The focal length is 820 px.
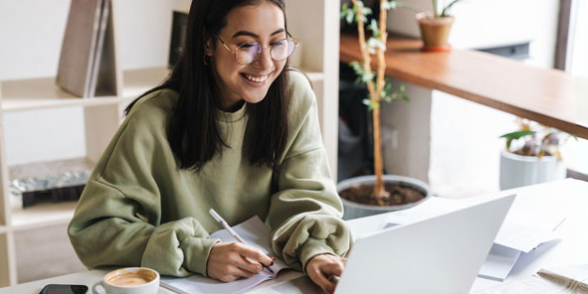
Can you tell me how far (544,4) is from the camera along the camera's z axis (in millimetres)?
3722

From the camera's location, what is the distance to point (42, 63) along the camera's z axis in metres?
3.66

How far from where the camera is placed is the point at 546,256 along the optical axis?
1535 millimetres

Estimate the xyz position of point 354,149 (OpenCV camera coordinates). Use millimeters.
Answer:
(267, 11, 3598)

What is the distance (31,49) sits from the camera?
3623 millimetres

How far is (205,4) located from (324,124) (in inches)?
54.4

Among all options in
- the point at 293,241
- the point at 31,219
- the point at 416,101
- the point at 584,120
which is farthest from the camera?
the point at 416,101

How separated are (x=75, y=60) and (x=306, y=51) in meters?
0.79

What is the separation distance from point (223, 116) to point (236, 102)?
54mm

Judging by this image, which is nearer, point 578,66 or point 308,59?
point 308,59

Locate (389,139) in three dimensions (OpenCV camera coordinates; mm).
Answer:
(443, -35, 3789)

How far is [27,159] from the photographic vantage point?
3771mm

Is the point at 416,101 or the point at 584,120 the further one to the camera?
the point at 416,101

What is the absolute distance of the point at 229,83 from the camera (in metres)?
1.53

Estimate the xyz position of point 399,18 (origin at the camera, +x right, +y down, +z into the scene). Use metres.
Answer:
(0.48, -0.58, 3.69)

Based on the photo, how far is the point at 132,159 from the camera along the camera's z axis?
1.51 m

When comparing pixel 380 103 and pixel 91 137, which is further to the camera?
pixel 380 103

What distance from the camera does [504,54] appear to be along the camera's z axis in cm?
373

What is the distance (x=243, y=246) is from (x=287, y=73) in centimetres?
40

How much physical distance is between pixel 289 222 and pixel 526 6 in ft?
8.30

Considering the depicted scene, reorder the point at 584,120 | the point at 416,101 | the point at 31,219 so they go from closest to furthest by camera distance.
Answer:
the point at 584,120 < the point at 31,219 < the point at 416,101

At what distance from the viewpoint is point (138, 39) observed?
150 inches

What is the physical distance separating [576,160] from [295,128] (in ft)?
7.95
